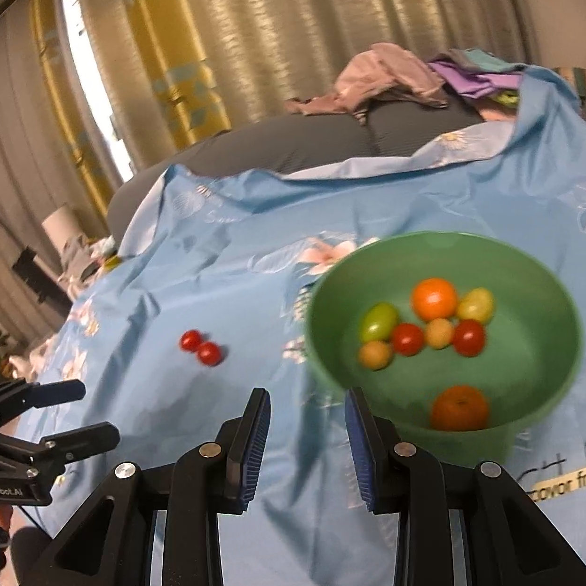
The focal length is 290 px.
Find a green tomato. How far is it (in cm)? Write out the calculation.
Pixel: (377, 323)
Endpoints: (366, 342), (391, 304)
Apparent size = sqrt((391 - 366)^2 + (342 - 304)^2) = 45 px
True size ≈ 4.2 cm
Distance from the camera = focal length * true size / apparent size = 290 * 4.2 / 45 = 27.1 cm
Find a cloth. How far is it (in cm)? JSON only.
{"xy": [221, 266], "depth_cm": 40.2}
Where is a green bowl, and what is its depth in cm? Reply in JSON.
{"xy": [526, 366], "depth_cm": 18.7}
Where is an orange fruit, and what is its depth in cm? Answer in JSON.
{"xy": [461, 408], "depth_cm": 16.2}
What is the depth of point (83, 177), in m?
0.871
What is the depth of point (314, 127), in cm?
54.6
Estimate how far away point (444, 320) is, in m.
0.236
